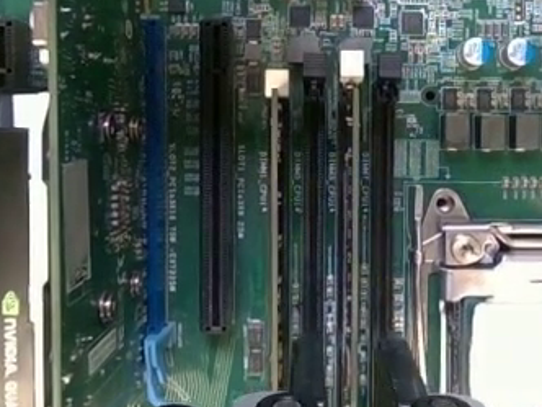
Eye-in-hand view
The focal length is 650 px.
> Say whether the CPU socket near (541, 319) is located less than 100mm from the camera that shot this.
No.
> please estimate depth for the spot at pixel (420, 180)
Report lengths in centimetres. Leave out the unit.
19.1
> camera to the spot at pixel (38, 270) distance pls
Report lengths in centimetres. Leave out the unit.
12.7
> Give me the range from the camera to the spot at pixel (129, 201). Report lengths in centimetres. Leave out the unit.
17.0
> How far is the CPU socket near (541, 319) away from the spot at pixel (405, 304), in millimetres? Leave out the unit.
40
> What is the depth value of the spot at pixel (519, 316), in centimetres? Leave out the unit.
18.7
